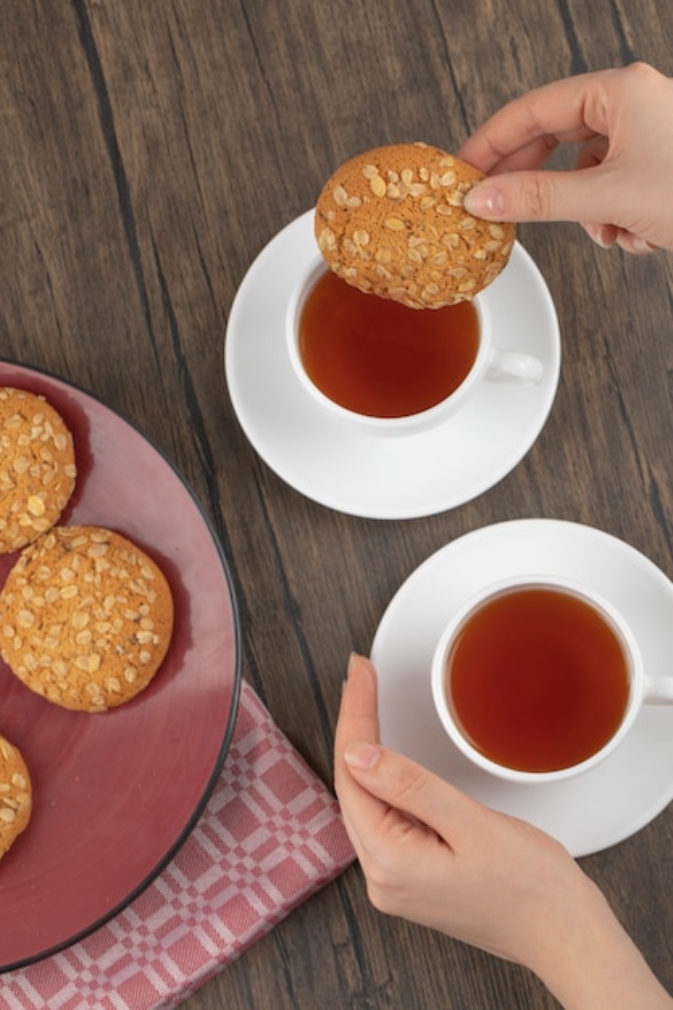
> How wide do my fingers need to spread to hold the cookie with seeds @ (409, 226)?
roughly 7.7 centimetres
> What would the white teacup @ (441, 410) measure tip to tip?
Around 10.3 centimetres long.
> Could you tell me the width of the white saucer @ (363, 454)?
My estimate is 13.7 centimetres.
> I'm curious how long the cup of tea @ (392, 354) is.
Around 11.0 centimetres long.
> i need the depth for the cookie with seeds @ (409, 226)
I'd estimate 70.8 centimetres.
